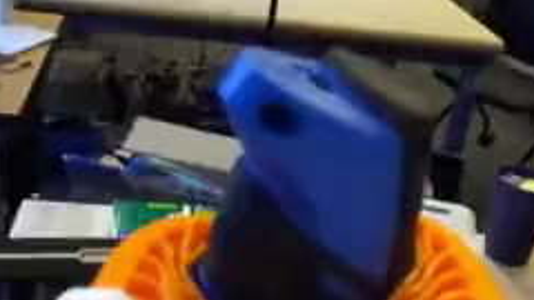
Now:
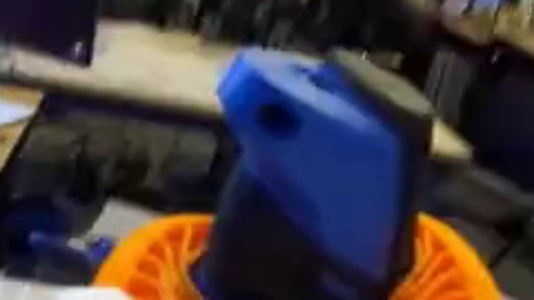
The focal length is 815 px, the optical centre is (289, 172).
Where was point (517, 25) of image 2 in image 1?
out of view
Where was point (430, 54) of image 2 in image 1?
out of view
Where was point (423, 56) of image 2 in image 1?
out of view
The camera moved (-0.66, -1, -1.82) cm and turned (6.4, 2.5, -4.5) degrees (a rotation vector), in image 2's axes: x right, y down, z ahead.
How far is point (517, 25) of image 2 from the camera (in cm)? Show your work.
In image 1: out of view, so can't triangulate
Estimated depth ≈ 535.3 cm
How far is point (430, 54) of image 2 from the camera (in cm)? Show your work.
In image 1: out of view, so can't triangulate
Estimated depth ≈ 544.4 cm
